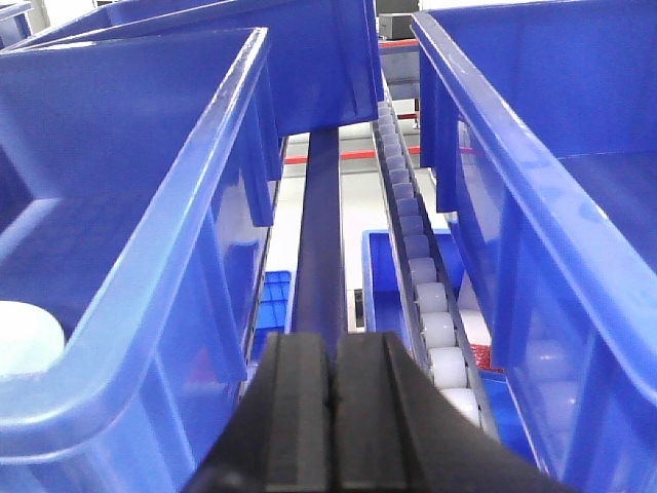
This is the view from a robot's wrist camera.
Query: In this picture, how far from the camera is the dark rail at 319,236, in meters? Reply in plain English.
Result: Roughly 0.472 metres.
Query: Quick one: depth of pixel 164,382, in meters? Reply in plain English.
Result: 0.193 metres, roughly.
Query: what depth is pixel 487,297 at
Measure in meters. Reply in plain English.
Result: 0.346 metres, roughly.
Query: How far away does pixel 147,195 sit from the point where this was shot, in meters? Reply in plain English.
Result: Roughly 0.592 metres.
